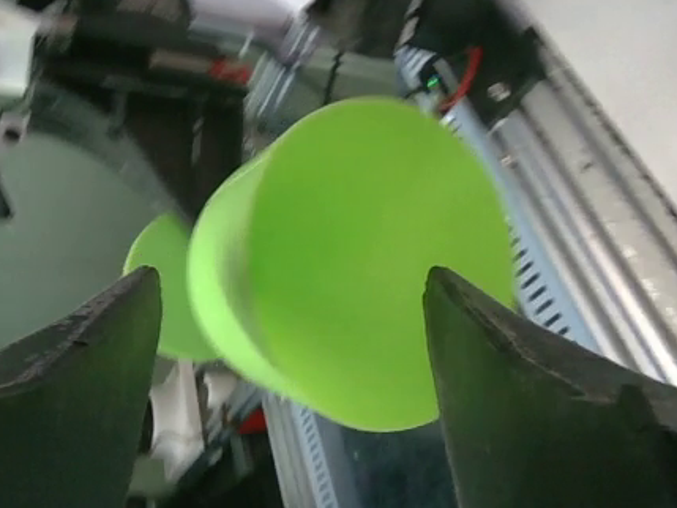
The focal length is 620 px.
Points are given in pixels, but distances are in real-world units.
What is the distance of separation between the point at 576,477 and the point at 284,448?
0.75m

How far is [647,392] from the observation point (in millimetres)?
80

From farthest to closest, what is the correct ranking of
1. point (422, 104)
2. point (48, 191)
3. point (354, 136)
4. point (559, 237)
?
1. point (48, 191)
2. point (422, 104)
3. point (559, 237)
4. point (354, 136)

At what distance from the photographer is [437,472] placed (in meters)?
0.55

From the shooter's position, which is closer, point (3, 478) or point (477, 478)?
point (3, 478)

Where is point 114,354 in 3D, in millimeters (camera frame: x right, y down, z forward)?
(-39, 17, 107)

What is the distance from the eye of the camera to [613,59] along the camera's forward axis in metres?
0.42

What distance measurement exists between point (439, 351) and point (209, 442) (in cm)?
88.6

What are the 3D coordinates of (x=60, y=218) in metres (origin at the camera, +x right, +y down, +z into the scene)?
(-0.568, -0.072, 1.221)

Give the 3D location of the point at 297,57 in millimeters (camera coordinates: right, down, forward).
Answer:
(-57, -272, 833)

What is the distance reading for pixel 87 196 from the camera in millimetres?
1203

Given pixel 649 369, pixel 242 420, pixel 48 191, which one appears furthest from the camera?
pixel 48 191

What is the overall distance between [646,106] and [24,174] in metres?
1.05

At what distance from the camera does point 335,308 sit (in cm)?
16.9

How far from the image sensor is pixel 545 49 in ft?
1.52

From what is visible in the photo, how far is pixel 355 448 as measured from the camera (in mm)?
655

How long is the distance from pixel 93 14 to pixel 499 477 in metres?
0.25

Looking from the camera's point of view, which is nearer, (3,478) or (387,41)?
(3,478)

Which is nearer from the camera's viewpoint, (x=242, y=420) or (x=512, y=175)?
(x=512, y=175)

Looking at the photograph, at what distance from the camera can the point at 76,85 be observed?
262 mm

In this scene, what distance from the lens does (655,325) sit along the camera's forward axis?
39.0 centimetres

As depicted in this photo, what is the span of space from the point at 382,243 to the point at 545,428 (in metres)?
0.10

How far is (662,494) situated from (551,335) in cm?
4.7
